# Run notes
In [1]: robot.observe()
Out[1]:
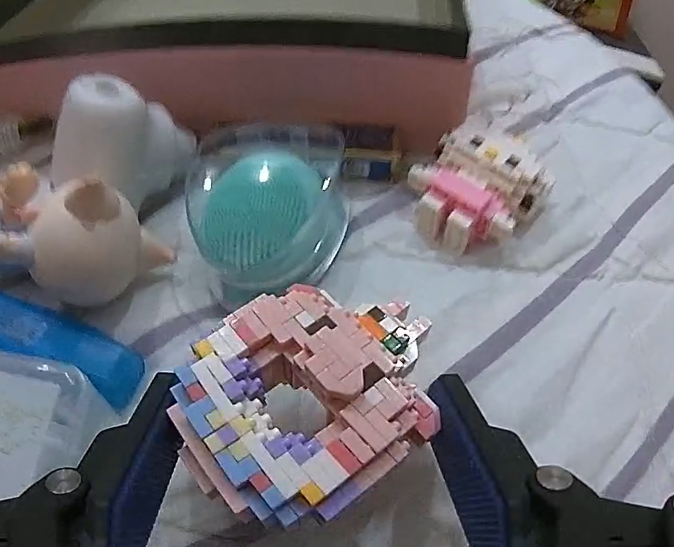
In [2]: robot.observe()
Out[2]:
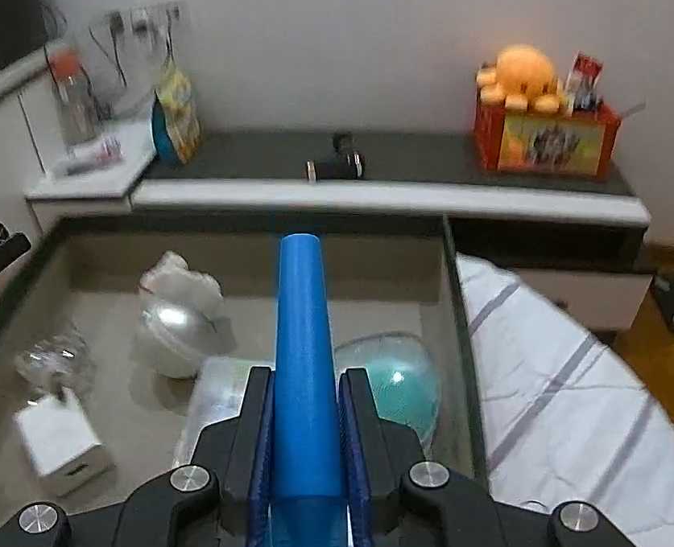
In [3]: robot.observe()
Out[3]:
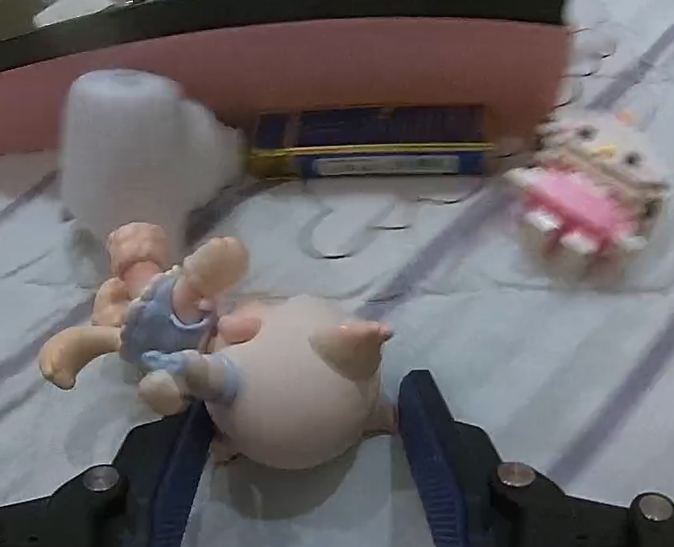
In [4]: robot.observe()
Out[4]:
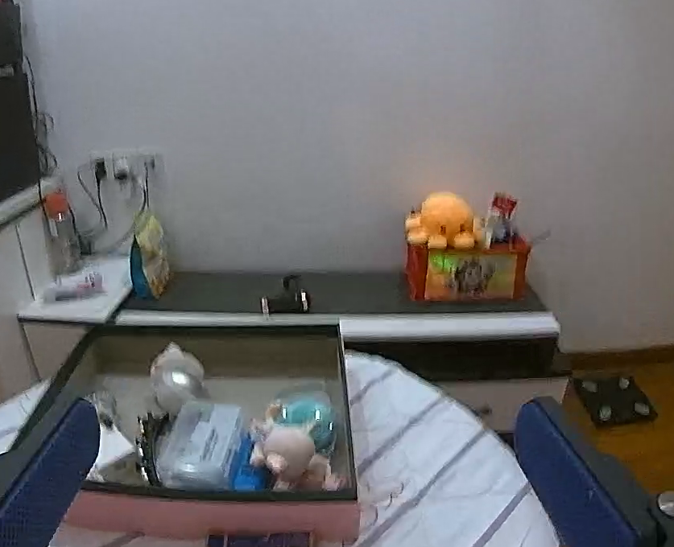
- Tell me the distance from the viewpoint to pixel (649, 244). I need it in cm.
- 150.5 cm
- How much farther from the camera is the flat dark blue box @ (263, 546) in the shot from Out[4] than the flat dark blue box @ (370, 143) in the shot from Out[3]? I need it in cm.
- 16.7 cm
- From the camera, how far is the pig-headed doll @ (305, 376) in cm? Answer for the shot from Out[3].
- 9.8 cm
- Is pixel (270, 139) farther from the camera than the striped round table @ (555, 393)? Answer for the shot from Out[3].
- Yes
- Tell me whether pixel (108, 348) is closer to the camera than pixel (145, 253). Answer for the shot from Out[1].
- Yes
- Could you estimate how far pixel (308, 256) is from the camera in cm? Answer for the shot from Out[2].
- 14.8 cm
